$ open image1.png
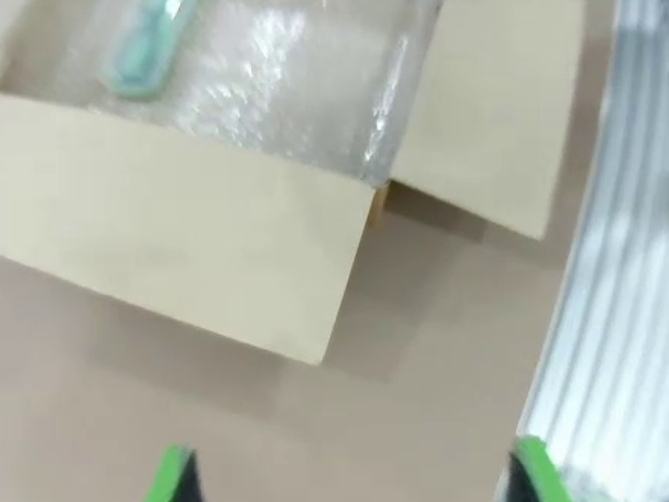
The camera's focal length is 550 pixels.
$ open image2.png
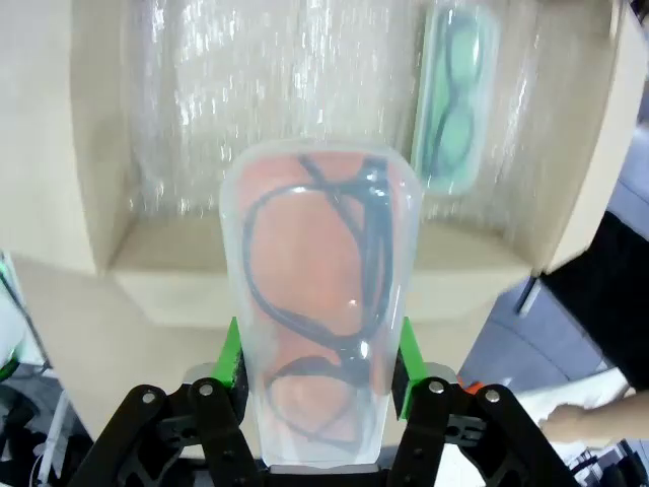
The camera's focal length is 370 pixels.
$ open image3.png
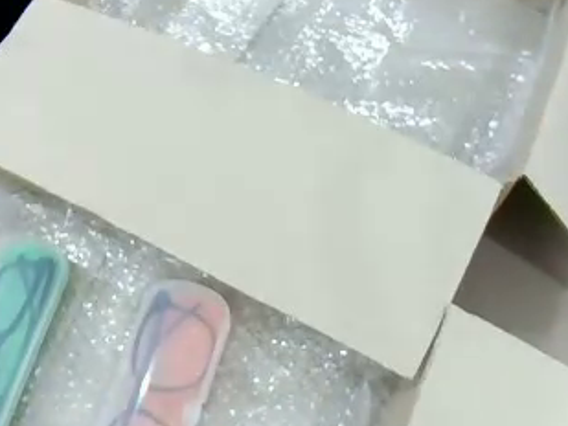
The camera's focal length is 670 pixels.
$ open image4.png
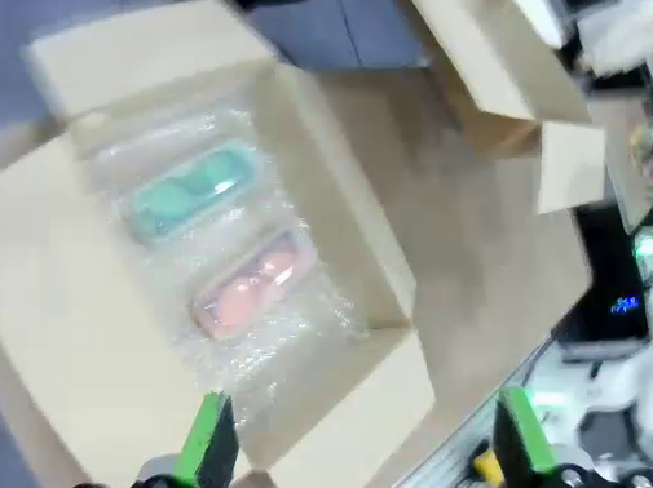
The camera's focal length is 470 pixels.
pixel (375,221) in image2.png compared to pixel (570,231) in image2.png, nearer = pixel (375,221) in image2.png
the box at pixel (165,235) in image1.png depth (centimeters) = 38
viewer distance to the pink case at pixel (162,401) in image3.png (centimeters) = 43
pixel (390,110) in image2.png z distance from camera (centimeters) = 29
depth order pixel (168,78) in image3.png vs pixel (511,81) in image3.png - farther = pixel (511,81) in image3.png
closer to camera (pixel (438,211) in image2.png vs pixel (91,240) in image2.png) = pixel (91,240) in image2.png
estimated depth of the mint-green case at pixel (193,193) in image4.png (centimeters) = 49
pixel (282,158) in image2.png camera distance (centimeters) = 10
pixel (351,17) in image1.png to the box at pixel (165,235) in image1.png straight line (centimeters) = 28
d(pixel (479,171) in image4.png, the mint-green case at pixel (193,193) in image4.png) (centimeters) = 57
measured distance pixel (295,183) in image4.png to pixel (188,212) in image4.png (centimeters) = 14
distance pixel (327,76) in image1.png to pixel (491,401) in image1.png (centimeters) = 32
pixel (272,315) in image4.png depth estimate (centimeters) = 55
